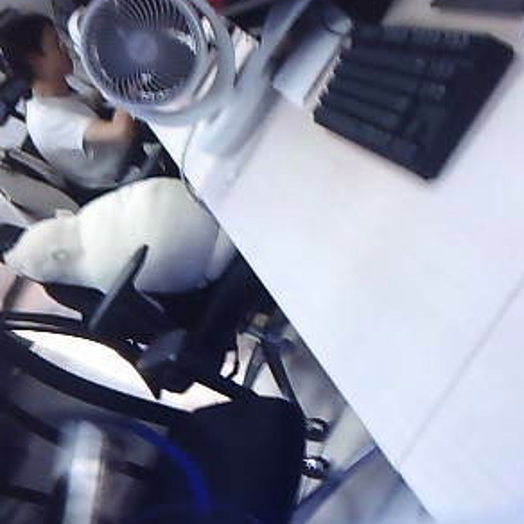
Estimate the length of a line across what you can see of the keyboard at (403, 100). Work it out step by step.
Real span ≈ 12.9 cm
Endpoints: (377, 152), (439, 31)
Apparent span = √((439 - 377)² + (152 - 31)²) = 136 px
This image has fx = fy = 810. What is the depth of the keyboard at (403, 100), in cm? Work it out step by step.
Distance from the camera = focal length × real span / apparent span = 810 × 12.9 / 136 = 76.8 cm
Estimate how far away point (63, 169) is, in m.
3.067
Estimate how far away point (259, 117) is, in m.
1.351
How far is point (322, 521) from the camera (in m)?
2.116
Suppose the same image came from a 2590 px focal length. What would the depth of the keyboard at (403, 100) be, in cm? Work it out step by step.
Distance from the camera = focal length × real span / apparent span = 2590 × 12.9 / 136 = 245.7 cm
